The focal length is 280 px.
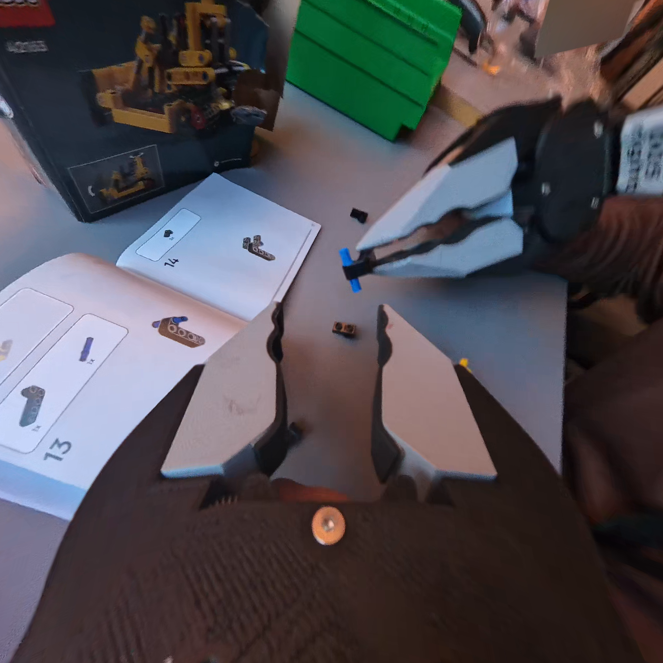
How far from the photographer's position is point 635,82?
2196 millimetres

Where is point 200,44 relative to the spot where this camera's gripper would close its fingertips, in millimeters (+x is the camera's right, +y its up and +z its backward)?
(-75, 150, -8)

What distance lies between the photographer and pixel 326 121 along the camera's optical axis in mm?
341

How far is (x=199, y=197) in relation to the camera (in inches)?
8.61

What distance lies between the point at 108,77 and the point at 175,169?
0.221 feet

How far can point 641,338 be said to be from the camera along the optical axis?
275 mm

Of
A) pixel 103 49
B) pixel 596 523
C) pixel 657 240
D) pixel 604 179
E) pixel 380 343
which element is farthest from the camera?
pixel 657 240

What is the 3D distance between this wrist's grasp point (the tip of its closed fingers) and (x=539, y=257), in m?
0.14

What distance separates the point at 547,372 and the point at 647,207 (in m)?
0.20

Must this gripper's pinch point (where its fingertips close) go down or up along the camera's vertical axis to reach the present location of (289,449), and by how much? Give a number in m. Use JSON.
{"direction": "down", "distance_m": 0.082}

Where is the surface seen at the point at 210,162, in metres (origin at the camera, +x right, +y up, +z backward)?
(-0.098, 0.137, -0.225)

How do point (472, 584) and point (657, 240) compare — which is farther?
point (657, 240)

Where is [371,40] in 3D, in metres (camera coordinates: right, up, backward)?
(0.042, 0.305, -0.292)

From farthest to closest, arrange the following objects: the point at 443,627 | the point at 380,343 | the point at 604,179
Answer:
the point at 604,179, the point at 380,343, the point at 443,627

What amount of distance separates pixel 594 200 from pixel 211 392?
0.787ft

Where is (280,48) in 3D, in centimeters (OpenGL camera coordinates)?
(-3.8, 21.2, -20.8)

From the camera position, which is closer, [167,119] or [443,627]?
[443,627]

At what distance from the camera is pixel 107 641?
3.8cm

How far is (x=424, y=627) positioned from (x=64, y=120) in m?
0.23

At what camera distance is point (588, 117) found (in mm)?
154

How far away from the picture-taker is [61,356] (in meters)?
0.12

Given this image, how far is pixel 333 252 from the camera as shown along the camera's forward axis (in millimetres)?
241

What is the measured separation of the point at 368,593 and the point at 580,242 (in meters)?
0.37

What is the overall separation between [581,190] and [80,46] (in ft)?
0.89

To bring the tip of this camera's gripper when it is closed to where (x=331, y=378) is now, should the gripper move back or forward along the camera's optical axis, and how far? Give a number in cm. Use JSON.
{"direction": "forward", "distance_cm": 3.3}

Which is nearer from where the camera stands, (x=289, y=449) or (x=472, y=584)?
(x=472, y=584)

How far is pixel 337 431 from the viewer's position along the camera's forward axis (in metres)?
0.17
